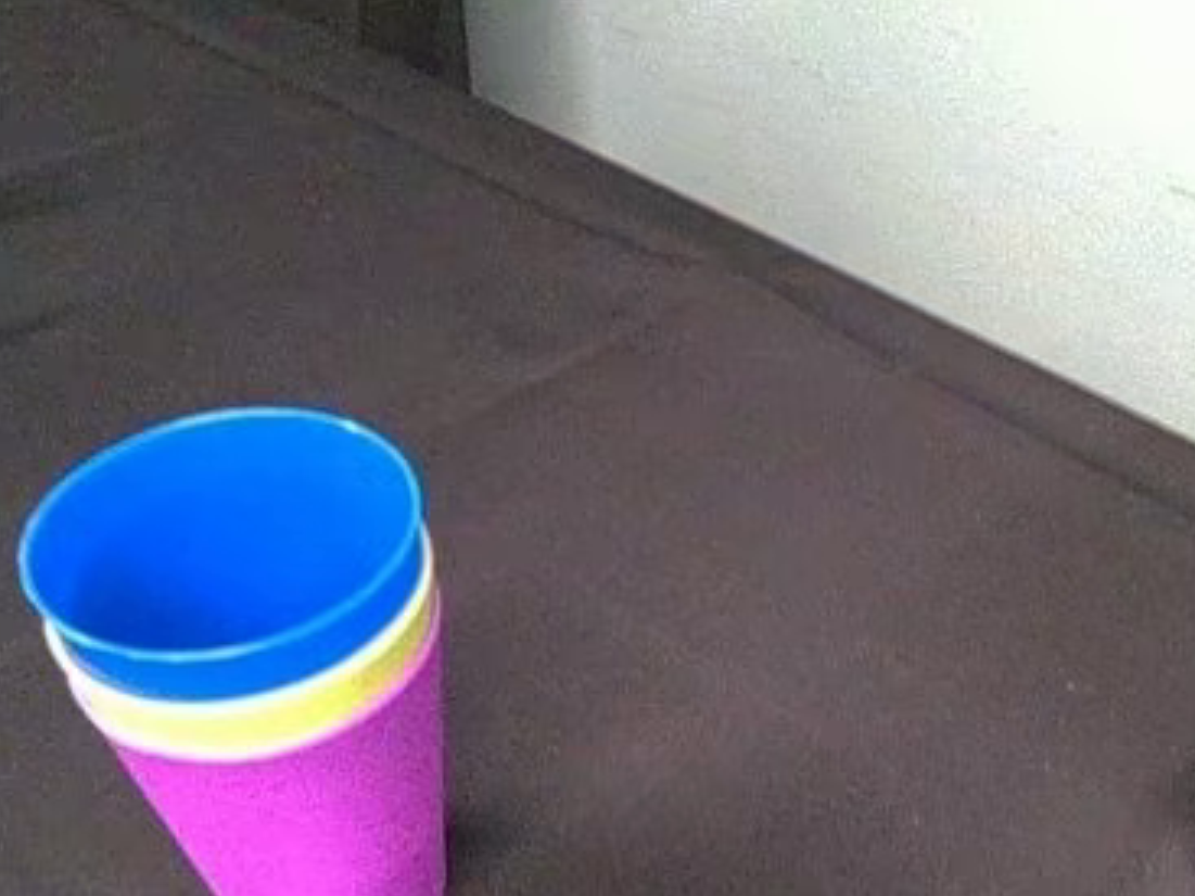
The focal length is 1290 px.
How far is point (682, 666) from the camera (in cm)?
33.3
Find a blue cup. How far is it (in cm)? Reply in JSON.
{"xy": [229, 549], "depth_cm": 23.7}
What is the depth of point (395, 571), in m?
0.203
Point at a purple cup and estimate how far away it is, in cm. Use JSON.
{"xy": [314, 842], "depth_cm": 22.3}
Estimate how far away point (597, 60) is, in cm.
92.9
